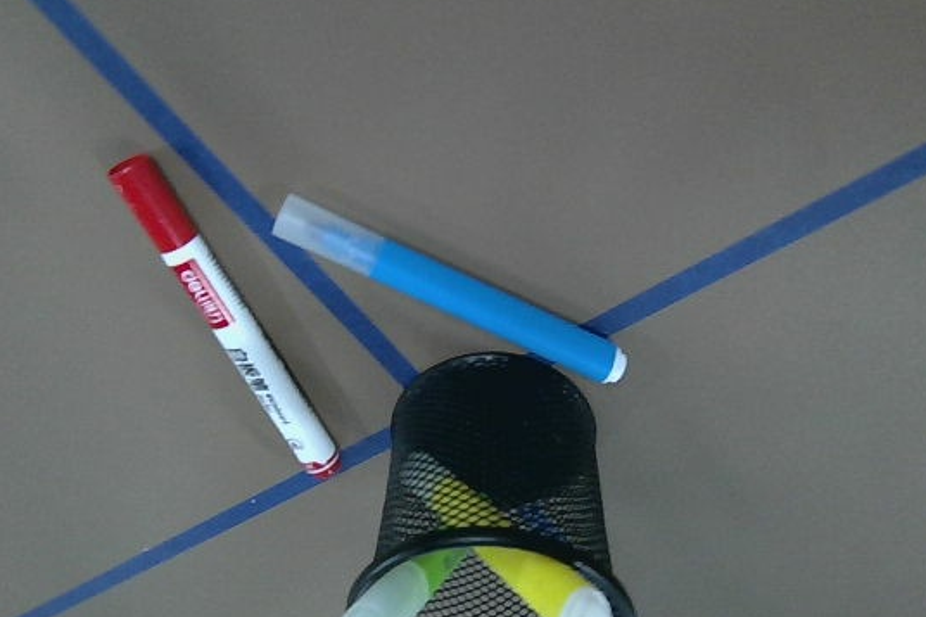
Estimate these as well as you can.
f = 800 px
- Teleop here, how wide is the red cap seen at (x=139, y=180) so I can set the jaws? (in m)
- Around 0.015 meters, I'd say.
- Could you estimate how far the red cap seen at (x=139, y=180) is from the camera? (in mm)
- 260 millimeters, roughly.
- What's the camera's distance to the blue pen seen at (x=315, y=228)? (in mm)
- The camera is 266 millimeters from the blue pen seen at (x=315, y=228).
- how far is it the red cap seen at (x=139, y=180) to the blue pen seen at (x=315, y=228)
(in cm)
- Around 5.9 centimeters.
